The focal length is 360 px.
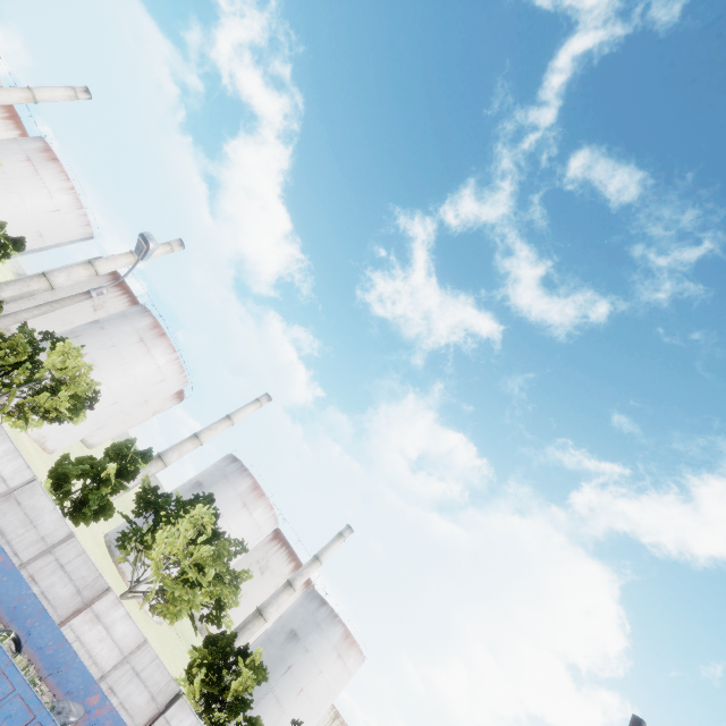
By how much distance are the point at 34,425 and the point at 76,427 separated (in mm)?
29219

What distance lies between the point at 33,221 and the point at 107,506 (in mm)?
43531

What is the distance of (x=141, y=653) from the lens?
17.0 metres

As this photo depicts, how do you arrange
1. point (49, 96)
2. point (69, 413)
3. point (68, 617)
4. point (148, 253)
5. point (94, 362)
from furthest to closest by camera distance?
point (49, 96) > point (94, 362) > point (69, 413) > point (68, 617) > point (148, 253)

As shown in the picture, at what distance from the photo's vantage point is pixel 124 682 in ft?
54.0

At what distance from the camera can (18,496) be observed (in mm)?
15891

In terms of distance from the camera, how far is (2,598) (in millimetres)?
13234

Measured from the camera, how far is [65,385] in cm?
1984

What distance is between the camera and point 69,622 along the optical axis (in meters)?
16.0

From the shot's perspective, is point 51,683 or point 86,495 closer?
point 51,683

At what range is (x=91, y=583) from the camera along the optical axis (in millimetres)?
16469

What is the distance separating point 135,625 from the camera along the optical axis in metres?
17.1

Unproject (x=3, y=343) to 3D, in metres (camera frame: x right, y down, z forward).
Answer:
(-17.26, -0.95, 17.45)

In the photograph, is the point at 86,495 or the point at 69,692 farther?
the point at 86,495

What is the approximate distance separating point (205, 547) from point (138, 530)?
3878 millimetres

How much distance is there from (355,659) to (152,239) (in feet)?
203

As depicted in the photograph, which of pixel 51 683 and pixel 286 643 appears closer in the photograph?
pixel 51 683

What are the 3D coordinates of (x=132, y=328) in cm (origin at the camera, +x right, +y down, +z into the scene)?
(-2925, -438, 4600)

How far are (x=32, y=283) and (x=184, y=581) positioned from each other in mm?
40598

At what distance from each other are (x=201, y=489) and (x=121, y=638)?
3303 cm

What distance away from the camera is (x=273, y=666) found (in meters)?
47.9

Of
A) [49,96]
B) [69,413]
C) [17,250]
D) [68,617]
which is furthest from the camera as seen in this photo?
[49,96]

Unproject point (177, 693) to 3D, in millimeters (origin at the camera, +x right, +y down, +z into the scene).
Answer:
(-8854, 15785, 17328)
